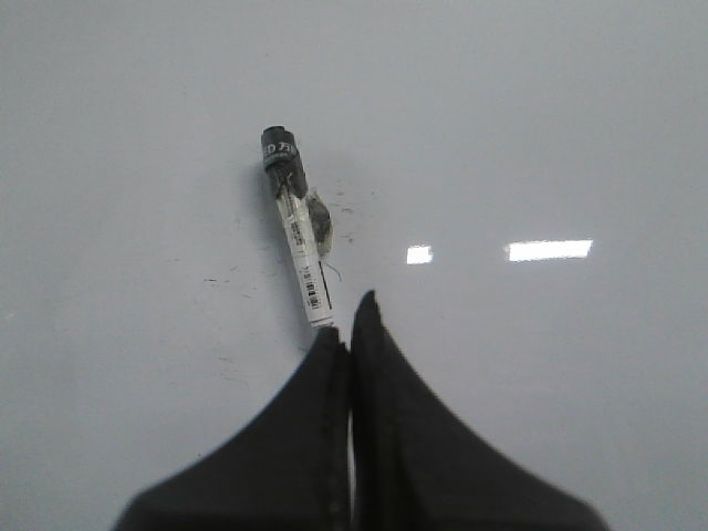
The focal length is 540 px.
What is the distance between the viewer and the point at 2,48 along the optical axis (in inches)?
13.55

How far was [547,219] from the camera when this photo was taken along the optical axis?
324 mm

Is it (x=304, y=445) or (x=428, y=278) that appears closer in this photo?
(x=304, y=445)

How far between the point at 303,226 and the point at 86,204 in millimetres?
138

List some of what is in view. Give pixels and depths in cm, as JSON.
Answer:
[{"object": "marker", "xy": [297, 227], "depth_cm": 29.9}]

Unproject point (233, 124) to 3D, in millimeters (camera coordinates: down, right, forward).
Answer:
(-72, -75, 335)

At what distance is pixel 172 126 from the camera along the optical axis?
1.101 ft

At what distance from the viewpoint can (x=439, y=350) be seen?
316mm

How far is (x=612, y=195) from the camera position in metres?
0.325

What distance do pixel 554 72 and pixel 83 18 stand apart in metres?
0.296

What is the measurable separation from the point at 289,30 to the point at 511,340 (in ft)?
0.761

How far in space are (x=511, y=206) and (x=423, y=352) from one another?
0.333ft

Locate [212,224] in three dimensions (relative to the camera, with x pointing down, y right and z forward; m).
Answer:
(-0.010, -0.086, 0.328)

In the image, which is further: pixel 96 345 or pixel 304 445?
pixel 96 345

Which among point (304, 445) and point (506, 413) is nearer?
point (304, 445)

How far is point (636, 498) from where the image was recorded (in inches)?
12.05

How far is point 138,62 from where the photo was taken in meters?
0.341

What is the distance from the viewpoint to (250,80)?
13.30 inches
